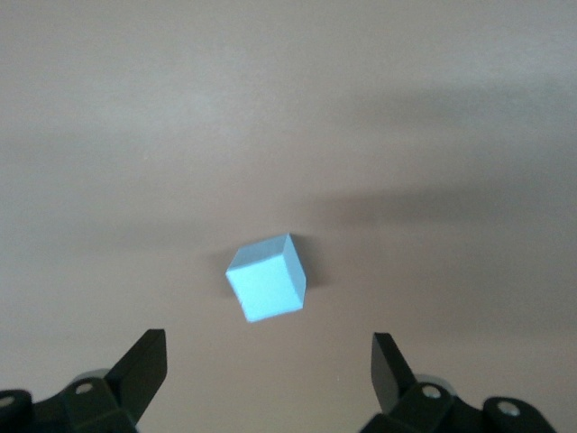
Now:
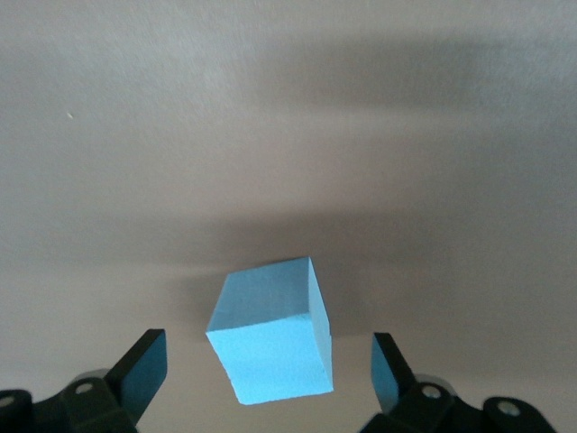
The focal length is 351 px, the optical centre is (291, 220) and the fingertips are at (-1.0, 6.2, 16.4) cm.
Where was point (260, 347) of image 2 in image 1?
[258, 278]
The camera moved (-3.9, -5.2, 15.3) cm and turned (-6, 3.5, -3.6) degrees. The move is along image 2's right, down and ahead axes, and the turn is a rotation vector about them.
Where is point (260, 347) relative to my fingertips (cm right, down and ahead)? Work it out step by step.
Match in image 1: (258, 278)
Lens distortion: small
Without the rotation = (258, 278) rotated by (6, -3.5, 3.6) degrees = (234, 238)
Disparity in y = 238 - 347 = -109 px
Pixels from centre = 238 - 220 = 18 px
Depth = (focal length * move down - pixels from centre * move ahead) / disparity = (351 * (-5.2) - 18 * 15.3) / (-109) = (-1825.2 - 275.4) / (-109) = -2100.6 / (-109) = 19.3 cm
Right of the camera = (x - centre x) * depth / focal length = (260 - 291) * 19.3 / 351 = -1.7 cm
Down from the camera = (y - centre y) * depth / focal length = (347 - 220) * 19.3 / 351 = 7.0 cm
From the fingertips = (right, down, depth) - fingertips = (-1.7, 7.0, 19.3) - (-1.0, 6.2, 16.4) = (-0.7, 0.8, 2.9) cm
Would the fingertips close on that exact spot? no
